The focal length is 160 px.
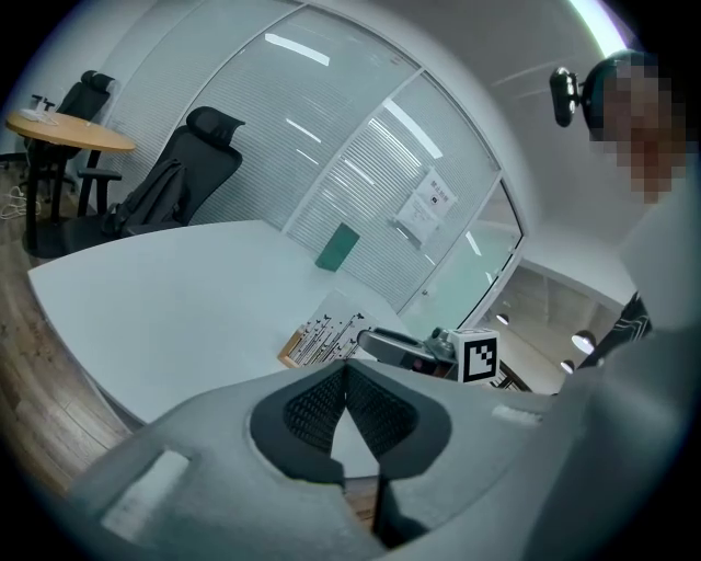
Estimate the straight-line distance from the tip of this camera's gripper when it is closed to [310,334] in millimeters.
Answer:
156

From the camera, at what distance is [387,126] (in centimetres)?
83.8

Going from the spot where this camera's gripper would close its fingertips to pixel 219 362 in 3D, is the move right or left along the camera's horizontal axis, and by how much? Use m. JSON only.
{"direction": "left", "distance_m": 0.175}

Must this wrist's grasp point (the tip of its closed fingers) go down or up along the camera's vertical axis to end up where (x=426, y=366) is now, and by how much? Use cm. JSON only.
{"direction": "down", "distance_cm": 5.9}

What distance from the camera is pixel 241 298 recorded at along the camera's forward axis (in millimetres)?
297

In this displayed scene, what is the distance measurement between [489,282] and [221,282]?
230.9cm

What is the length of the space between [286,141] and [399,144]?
71.6 cm

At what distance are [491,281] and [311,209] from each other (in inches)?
80.59

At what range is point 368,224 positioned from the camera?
104.8 cm

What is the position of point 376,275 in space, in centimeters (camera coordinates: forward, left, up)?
(118.4, -20.0, 2.2)

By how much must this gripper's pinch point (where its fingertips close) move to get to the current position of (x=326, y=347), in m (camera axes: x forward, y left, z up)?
(0.138, 0.042, -0.056)

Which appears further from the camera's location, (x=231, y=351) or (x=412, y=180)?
(x=412, y=180)

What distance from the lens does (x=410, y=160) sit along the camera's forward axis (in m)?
0.941

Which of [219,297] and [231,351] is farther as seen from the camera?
[219,297]

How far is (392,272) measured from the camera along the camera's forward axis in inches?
47.24

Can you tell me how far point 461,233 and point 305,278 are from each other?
129.9 cm

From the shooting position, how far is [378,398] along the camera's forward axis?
7.5 cm

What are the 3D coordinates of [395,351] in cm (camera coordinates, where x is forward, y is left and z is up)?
(19.6, -6.0, -9.2)

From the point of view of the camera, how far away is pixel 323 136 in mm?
811

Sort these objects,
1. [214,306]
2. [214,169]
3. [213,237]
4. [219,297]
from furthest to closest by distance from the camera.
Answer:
[214,169]
[213,237]
[219,297]
[214,306]

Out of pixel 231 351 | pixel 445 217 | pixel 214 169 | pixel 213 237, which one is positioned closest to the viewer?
pixel 231 351

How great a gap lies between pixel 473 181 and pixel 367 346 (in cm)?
159.5

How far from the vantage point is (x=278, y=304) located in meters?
0.368

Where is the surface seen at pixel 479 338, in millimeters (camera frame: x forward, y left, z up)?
(167, -161, -74)

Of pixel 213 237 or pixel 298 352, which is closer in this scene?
pixel 298 352

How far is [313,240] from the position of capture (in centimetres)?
102.0

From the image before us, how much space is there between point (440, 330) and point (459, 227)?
131.4cm
